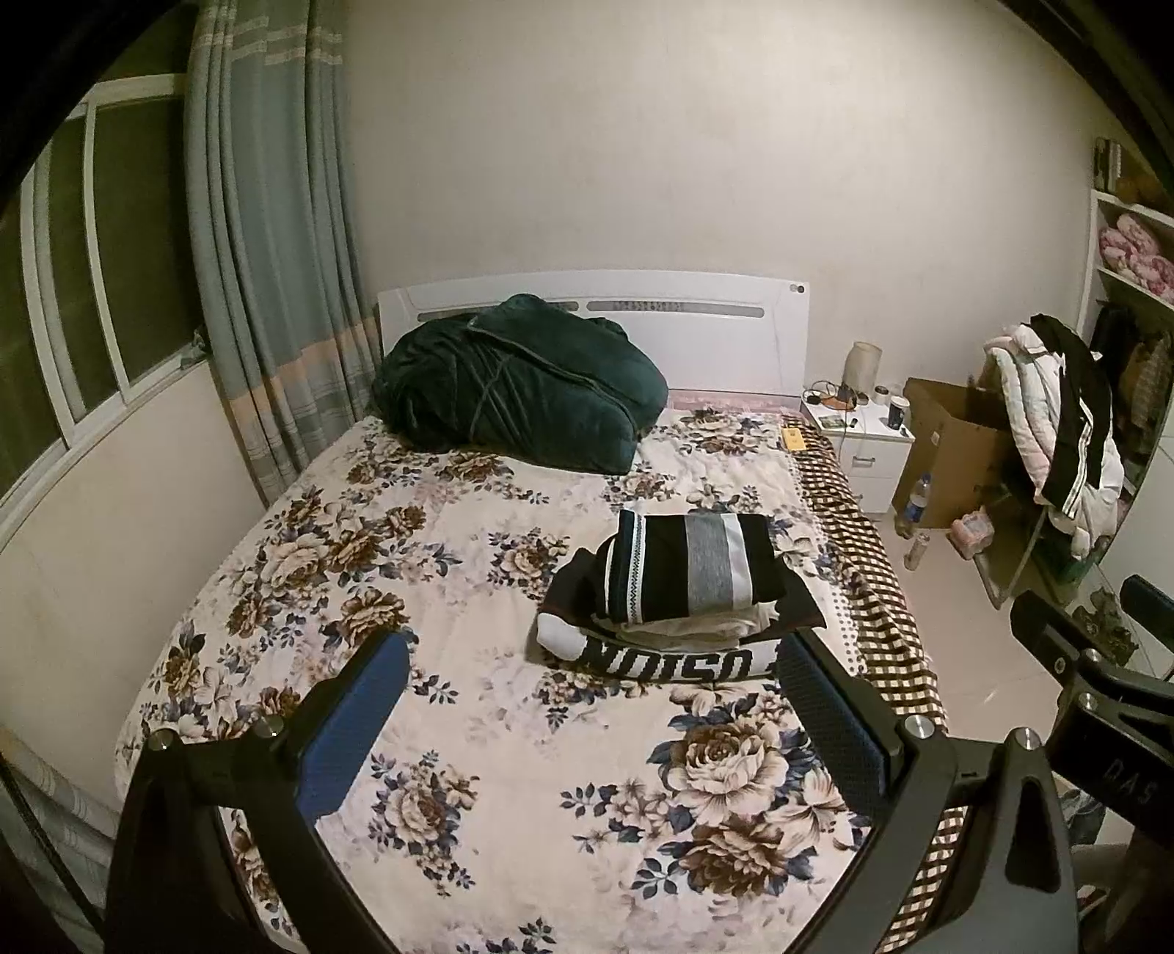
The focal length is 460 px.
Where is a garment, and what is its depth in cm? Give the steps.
Location: (666, 564)
Endpoints: (595, 568), (774, 562)
Apparent size = √((774 − 595)² + (568 − 562)²) = 179 px
True size ≈ 31.8 cm
Distance from the camera = focal length × true size ÷ apparent size = 460 × 31.8 ÷ 179 = 81.7 cm
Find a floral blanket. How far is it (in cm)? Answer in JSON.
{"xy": [532, 806], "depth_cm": 58.8}
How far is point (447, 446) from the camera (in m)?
1.419
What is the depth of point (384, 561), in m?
1.030
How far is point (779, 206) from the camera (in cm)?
140.3
